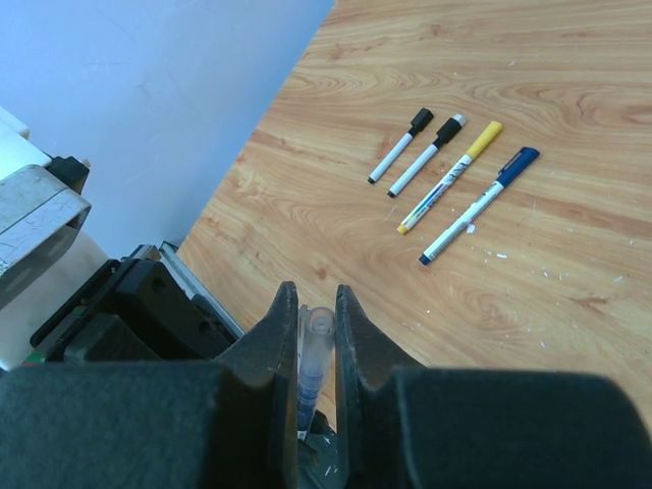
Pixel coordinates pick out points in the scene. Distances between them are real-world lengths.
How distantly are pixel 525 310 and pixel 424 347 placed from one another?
0.088 m

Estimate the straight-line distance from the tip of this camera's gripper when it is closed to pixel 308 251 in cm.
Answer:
34.1

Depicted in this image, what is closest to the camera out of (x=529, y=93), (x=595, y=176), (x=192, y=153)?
(x=595, y=176)

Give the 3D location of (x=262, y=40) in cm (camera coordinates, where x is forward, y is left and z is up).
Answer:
(73.0, 11.3, 37.4)

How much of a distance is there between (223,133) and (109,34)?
0.233 m

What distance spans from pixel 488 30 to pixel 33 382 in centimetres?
53.9

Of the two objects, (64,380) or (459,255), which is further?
(459,255)

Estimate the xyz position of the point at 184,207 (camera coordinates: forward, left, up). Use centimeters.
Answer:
(75.3, 26.4, 6.6)

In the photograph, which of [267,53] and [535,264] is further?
[267,53]

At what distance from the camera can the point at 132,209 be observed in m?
0.700

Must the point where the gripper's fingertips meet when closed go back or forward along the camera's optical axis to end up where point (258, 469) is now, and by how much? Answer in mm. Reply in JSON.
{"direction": "back", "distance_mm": 91}

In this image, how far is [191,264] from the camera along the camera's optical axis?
0.659 metres

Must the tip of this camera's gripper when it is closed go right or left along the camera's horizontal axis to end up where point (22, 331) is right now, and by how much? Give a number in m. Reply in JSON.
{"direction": "left", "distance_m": 0.106}

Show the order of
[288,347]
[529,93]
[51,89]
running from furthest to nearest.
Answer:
[51,89] > [529,93] > [288,347]

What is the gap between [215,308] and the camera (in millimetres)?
558

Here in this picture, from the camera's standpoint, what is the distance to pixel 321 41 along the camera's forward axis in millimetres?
701

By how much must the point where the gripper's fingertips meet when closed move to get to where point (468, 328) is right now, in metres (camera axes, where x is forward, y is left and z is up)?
(0.177, -0.126, -0.052)

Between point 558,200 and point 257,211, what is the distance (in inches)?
15.85

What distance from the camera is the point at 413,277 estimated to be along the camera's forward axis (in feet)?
1.244

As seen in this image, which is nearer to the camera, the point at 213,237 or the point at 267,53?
the point at 213,237

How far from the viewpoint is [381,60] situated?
1.841ft

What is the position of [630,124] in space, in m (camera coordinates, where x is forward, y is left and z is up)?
(0.312, -0.244, 0.093)

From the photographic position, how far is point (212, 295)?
0.581 metres

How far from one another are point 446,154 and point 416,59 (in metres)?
0.176

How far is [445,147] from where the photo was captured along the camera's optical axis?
42.2cm

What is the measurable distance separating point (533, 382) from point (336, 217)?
451mm

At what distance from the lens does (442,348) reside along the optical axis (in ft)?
1.090
